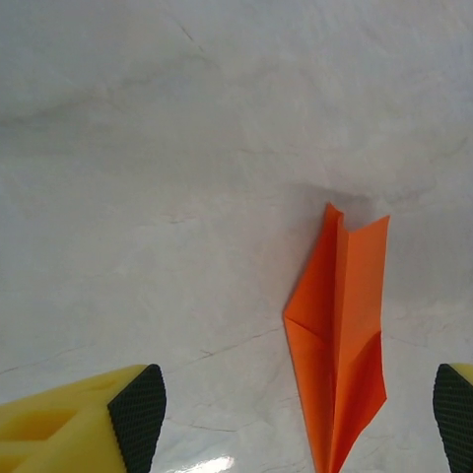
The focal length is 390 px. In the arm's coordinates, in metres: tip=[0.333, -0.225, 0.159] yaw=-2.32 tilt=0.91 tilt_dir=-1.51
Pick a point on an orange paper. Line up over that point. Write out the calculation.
Orange paper: pixel (332, 315)
Where the gripper would land: (115, 338)
Offset right in the picture ≈ 0.152 m
Offset up in the picture ≈ 0.007 m
Picture right, in the arm's axes = (cos(yaw), sin(yaw)) = (cos(-2.32), sin(-2.32)) = (-0.681, -0.732)
Picture up, in the arm's axes = (-sin(yaw), cos(yaw)) = (0.732, -0.681)
Move = offset right × picture right + offset up × picture up = 0.152 × (-0.681, -0.732) + 0.007 × (0.732, -0.681) = (-0.098, -0.116) m
Target = tip + move = (0.333, -0.225) + (-0.098, -0.116) = (0.235, -0.341) m
Distance to move = √((-0.098)² + (-0.116)²) = 0.152 m
Lined up already (within 0.02 m)? 0.152 ≥ 0.02, so no
